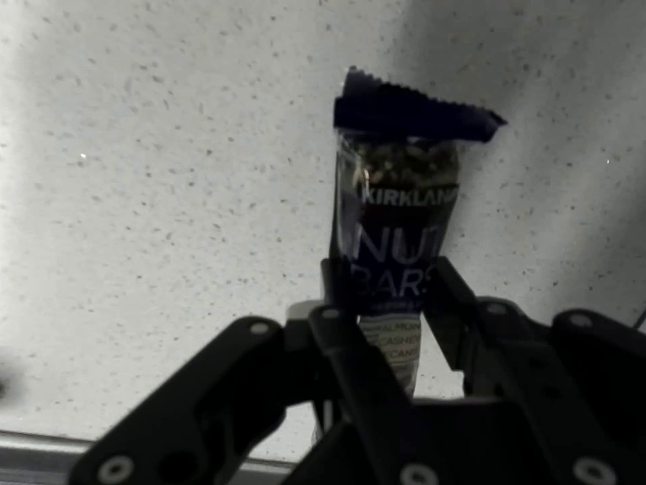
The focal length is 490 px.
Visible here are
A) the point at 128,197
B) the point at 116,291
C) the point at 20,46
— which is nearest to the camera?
the point at 20,46

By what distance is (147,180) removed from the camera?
0.729 feet

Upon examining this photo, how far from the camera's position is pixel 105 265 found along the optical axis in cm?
23.9

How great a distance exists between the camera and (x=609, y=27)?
22.6cm

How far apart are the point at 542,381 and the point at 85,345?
239 mm

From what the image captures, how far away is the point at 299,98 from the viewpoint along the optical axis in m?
0.217

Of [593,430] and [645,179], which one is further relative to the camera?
[645,179]

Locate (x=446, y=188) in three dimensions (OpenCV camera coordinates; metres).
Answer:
(0.033, -0.015, 0.135)

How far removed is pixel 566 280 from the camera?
0.292 meters

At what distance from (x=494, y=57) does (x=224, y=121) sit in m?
0.124

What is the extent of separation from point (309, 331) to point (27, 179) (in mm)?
163

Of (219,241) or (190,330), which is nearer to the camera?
(219,241)

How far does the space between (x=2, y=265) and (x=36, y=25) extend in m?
0.114

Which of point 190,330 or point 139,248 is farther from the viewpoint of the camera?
point 190,330

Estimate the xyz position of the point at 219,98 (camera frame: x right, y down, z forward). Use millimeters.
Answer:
(-45, -63, 211)

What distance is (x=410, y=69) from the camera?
0.219 metres

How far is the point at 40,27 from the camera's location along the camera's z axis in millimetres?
186

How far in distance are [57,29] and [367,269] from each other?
0.509ft

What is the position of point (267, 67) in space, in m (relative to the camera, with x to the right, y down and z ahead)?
(-0.024, -0.075, 0.209)

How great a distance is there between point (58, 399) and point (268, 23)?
0.760 feet

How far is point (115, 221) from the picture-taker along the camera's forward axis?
0.229 metres

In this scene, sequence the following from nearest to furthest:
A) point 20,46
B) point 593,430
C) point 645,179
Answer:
point 593,430
point 20,46
point 645,179

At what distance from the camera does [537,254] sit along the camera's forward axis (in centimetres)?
28.0
